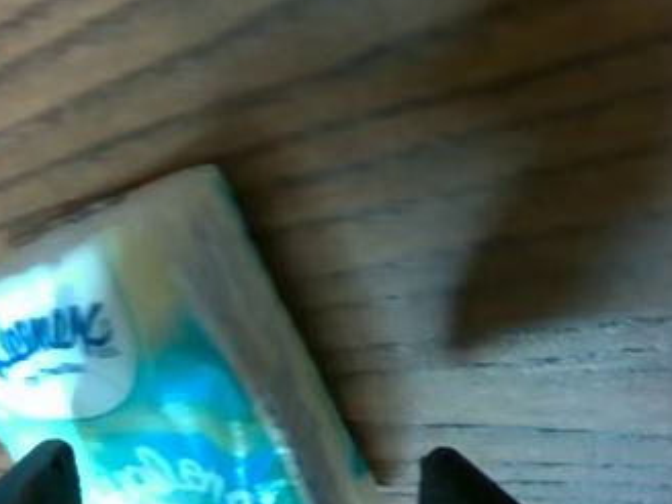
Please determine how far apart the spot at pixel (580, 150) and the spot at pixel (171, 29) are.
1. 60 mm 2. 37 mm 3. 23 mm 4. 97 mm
1
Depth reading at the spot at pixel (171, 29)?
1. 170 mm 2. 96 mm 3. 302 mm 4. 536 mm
2
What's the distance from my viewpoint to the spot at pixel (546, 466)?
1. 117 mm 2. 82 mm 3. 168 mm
1
